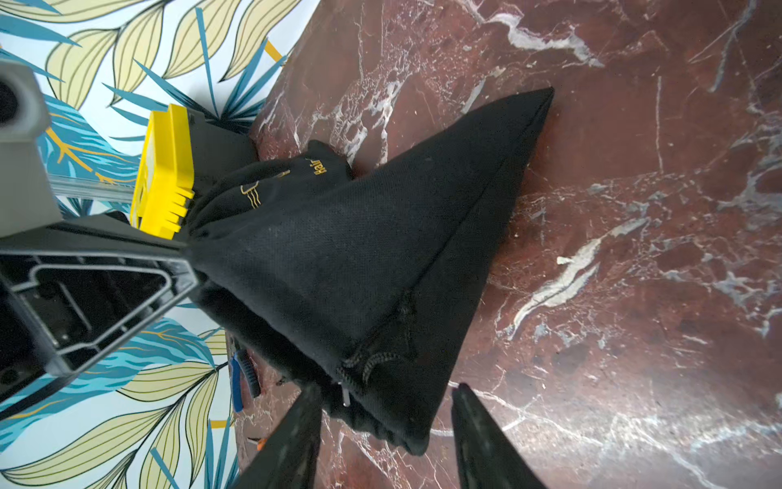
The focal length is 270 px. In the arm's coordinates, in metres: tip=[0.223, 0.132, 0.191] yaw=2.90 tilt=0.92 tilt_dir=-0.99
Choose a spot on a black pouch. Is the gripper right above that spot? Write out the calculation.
Black pouch: pixel (359, 254)
Spot straight below the gripper: (538, 326)
Gap right in the image ≈ -0.032 m
Gap up in the image ≈ 0.049 m
Image right, in the arm's axes = (cos(yaw), sin(yaw)) = (cos(2.90), sin(2.90)) = (-0.971, 0.239)
Image up, in the arm's axes = (-sin(yaw), cos(yaw)) = (-0.239, -0.971)
Move = gap right · image right + gap up · image up = -0.032 · (-0.971, 0.239) + 0.049 · (-0.239, -0.971) = (0.019, -0.055) m
Target = tip + move = (0.223, 0.132) + (0.019, -0.055) = (0.242, 0.077) m
Length of the move = √(0.019² + (-0.055)²) = 0.058 m
Lined up (within 0.02 m)? 0.058 ≥ 0.02, so no
